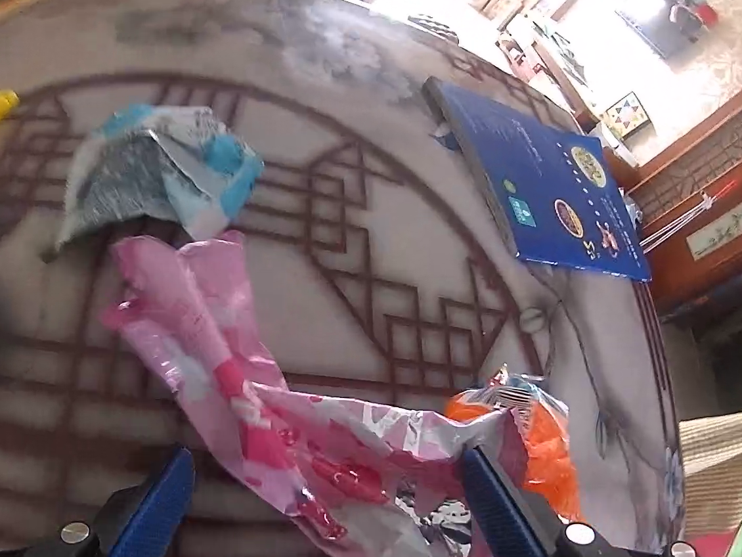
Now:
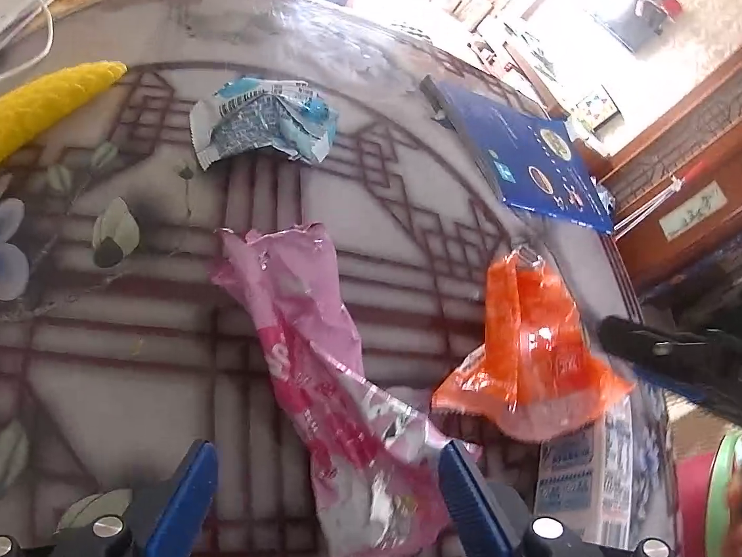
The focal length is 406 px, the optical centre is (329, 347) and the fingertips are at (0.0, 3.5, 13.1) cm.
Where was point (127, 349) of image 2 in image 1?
out of view
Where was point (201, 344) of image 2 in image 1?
[46, 513]
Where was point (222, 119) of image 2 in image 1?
[94, 172]
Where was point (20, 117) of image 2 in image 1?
out of view
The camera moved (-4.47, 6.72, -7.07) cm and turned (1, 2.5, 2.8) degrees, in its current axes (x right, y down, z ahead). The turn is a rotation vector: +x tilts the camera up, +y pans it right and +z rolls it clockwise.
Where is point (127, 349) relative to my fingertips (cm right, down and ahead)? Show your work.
Same point in image 1: out of view, so can't triangulate
Estimated depth ≈ 16.0 cm
Right of the camera ≈ -8.7 cm
Down from the camera ≈ 0.1 cm
Offset = (right, down, depth) − fingertips = (-8.7, 0.1, 16.0) − (0.0, 3.5, 13.1) = (-8.7, -3.4, 2.9) cm
If I closed now, would that point be between the fingertips? no
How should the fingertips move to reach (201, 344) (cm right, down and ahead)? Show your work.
Same point in image 1: (46, 513)
Lens distortion: too large to triangulate
Estimated depth ≈ 17.4 cm
Right of the camera = (x − centre x) × depth ÷ focal length = (201 − 329) × 17.4 ÷ 406 = -5.5 cm
Down from the camera = (y − centre y) × depth ÷ focal length = (344 − 347) × 17.4 ÷ 406 = -0.1 cm
Offset = (right, down, depth) − fingertips = (-5.5, -0.1, 17.4) − (0.0, 3.5, 13.1) = (-5.5, -3.6, 4.3) cm
If I closed now, would that point be between the fingertips? no
